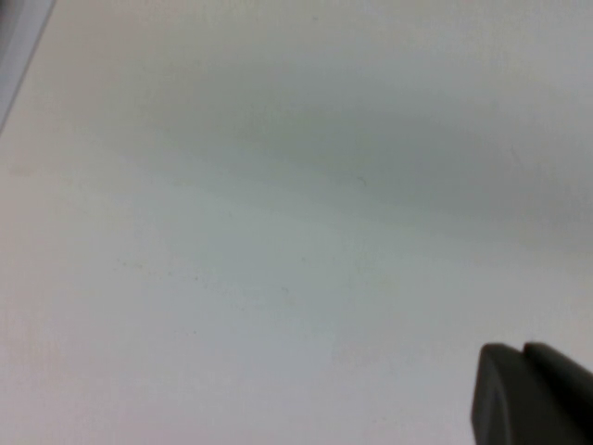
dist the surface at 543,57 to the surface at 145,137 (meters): 0.21
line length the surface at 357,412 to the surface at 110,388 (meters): 0.11
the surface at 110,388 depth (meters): 0.25
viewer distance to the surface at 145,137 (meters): 0.28
